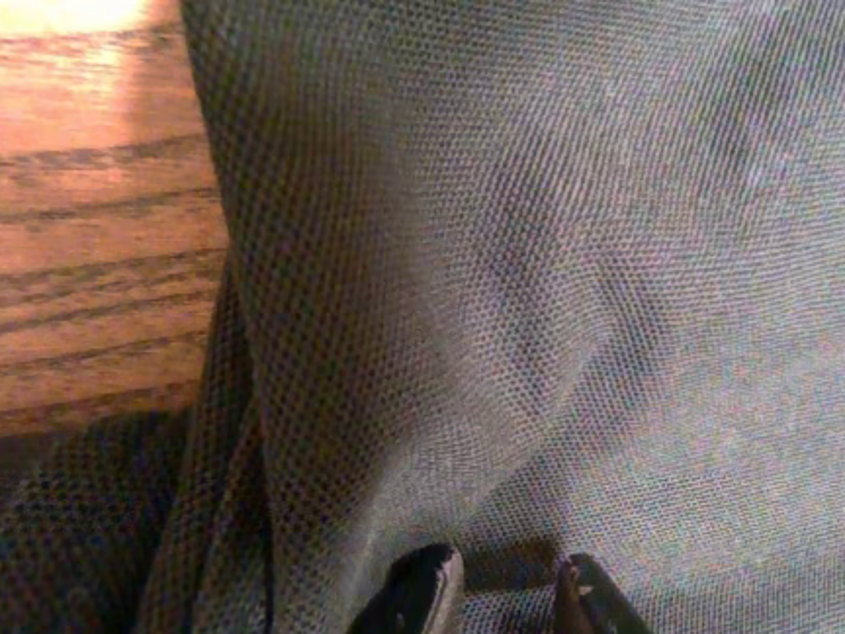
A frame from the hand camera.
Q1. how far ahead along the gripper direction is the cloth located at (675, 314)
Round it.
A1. 2 cm.

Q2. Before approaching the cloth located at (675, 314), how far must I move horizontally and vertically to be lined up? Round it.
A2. 3 cm to the right and 4 cm up.

